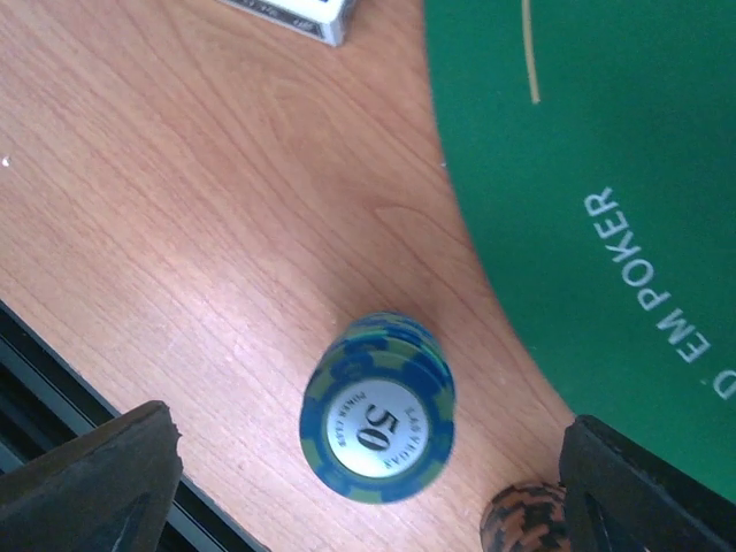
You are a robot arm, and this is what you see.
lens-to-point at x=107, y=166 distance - 167mm
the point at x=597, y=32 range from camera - 156mm
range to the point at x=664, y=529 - 63mm
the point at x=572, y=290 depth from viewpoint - 162mm
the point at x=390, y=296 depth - 167mm
